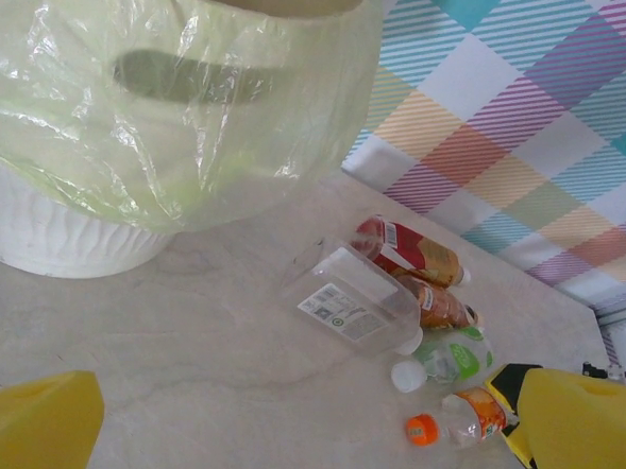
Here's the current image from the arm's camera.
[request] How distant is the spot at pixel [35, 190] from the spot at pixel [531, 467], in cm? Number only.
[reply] 55.1
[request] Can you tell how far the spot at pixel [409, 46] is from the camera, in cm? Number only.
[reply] 48.2
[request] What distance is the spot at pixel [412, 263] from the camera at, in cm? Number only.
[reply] 52.8
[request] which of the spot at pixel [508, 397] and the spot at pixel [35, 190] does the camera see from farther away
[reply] spot at pixel [508, 397]
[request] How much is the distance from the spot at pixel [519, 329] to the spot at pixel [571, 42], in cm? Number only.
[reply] 43.7
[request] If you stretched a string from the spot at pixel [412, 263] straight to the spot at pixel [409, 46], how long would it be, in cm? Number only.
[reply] 26.0
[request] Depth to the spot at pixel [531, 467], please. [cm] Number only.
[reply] 47.0
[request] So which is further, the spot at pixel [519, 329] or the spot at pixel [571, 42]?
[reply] spot at pixel [519, 329]
